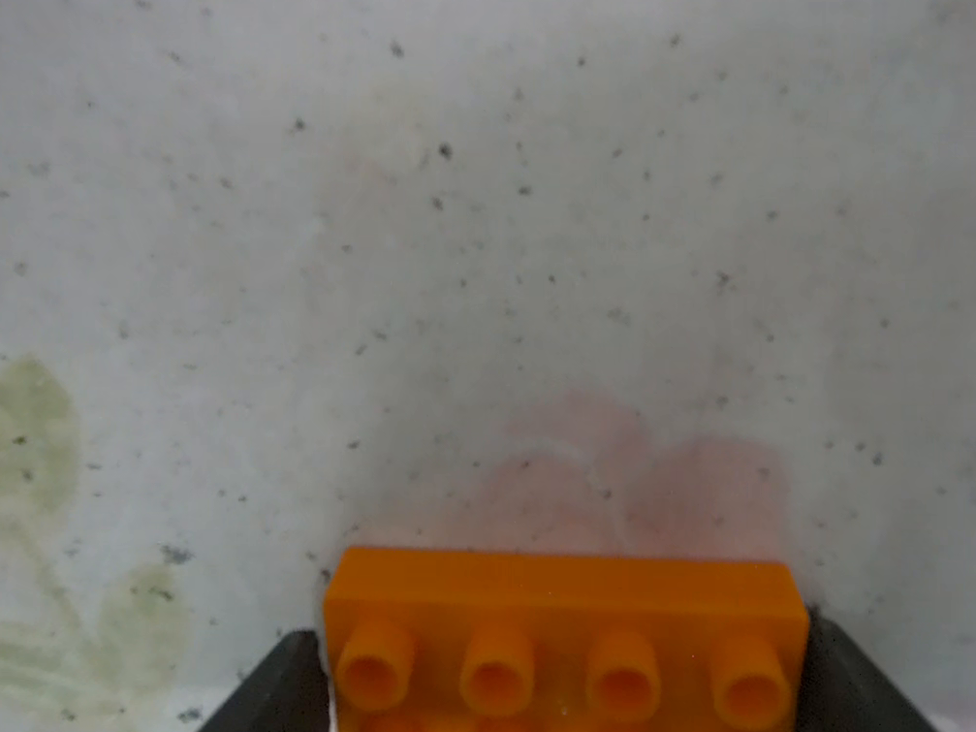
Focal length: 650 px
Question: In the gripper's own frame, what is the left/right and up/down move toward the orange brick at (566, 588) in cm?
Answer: 0.1 centimetres to the right and 1.5 centimetres up to line up with the orange brick at (566, 588).

